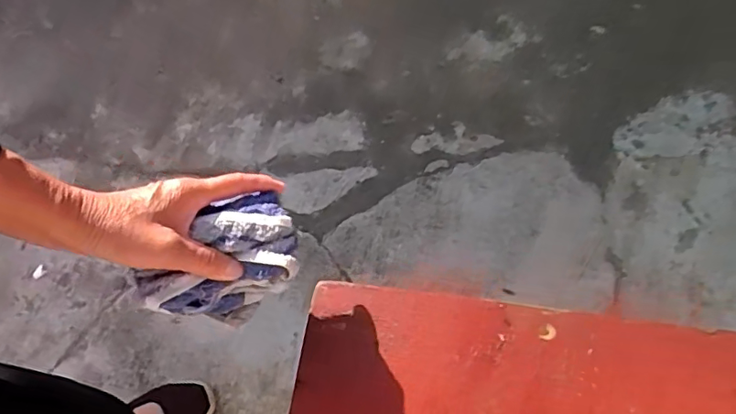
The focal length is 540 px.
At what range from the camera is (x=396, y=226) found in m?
1.032

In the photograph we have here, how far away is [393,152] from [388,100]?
5.13 inches

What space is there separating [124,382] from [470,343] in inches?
29.70

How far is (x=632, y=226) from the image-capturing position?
1020mm

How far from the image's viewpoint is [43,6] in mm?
1312

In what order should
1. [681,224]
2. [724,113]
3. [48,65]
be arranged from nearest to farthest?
[681,224] → [724,113] → [48,65]

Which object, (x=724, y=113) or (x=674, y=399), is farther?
(x=724, y=113)

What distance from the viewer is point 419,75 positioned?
3.971 ft

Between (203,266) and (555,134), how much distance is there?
907 mm

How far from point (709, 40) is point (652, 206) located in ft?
2.139

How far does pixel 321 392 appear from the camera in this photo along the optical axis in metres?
0.427

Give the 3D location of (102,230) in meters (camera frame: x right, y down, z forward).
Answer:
(-0.169, 0.015, 0.342)

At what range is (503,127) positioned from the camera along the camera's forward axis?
1.111 metres

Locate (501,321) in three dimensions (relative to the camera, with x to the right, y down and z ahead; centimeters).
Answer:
(10.9, 9.4, 43.8)

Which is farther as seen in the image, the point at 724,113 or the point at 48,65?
the point at 48,65

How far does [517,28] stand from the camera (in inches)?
48.87

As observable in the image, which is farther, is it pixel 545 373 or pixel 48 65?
pixel 48 65

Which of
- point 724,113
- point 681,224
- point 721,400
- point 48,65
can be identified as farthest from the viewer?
point 48,65

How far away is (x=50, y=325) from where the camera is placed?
3.291 ft

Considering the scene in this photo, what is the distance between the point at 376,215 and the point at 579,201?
0.394 meters

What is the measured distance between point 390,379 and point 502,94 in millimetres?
866

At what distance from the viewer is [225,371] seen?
0.948 m

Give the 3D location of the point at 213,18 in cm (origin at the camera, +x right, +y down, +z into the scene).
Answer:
(-35.9, -43.8, 125.1)
